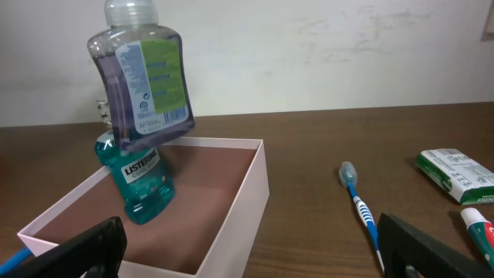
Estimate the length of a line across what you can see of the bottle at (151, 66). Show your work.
Physical span: about 7.3 cm
Opposite edges: (103, 81), (181, 58)
Span in the image = sqrt((181 - 103)^2 + (81 - 58)^2) = 81 px
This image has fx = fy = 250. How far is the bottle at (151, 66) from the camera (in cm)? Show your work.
Depth = focal length * physical span / span in the image = 250 * 7.3 / 81 = 22.5 cm
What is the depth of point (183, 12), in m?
0.56
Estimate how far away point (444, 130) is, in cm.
45.5
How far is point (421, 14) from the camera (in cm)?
47.3
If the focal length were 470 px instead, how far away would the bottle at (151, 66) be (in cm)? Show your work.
Depth = focal length * physical span / span in the image = 470 * 7.3 / 81 = 42.4 cm
